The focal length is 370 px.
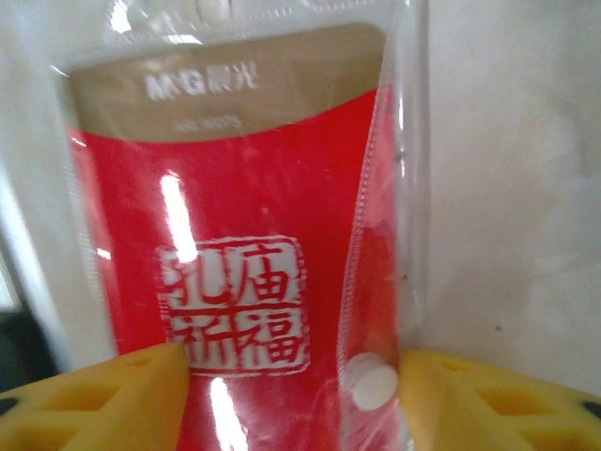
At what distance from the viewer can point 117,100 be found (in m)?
0.08

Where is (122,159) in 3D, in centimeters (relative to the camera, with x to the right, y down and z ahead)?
(-3.9, -1.6, 8.4)

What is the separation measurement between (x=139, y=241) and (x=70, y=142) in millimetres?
37

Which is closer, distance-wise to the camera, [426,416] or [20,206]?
[426,416]

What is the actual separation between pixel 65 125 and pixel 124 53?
27 mm

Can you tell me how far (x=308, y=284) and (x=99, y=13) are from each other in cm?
8.1

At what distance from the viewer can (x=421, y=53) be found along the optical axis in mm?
72

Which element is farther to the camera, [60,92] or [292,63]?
[60,92]

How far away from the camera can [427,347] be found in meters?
0.09

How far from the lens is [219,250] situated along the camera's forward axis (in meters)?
0.09

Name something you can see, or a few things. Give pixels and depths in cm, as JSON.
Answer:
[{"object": "red packet", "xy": [245, 216], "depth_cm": 8.3}]

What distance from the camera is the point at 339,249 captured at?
8.4cm

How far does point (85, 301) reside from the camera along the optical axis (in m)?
0.11

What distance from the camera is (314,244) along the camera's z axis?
8.4 cm

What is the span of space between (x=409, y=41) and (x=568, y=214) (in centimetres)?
4.6

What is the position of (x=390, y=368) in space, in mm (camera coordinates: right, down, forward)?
(23, 34, 90)

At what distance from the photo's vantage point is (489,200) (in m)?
0.08
